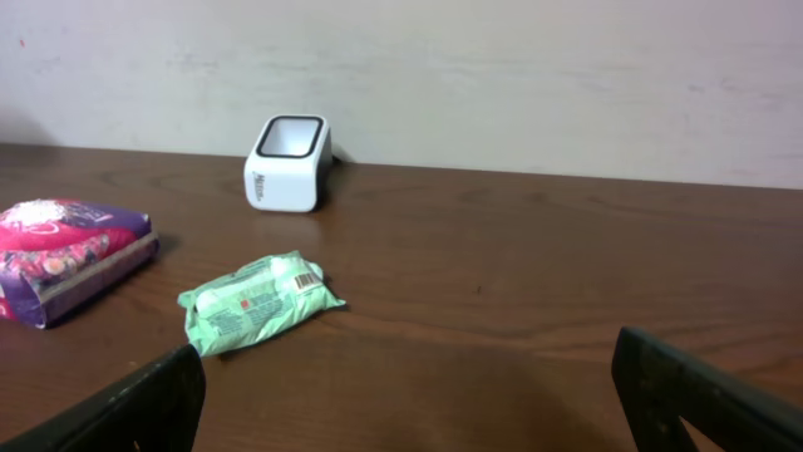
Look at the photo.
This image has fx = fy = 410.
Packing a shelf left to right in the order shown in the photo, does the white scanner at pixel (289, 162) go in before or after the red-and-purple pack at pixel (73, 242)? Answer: After.
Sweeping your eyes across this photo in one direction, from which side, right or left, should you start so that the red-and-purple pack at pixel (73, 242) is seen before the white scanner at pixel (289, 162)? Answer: Left.
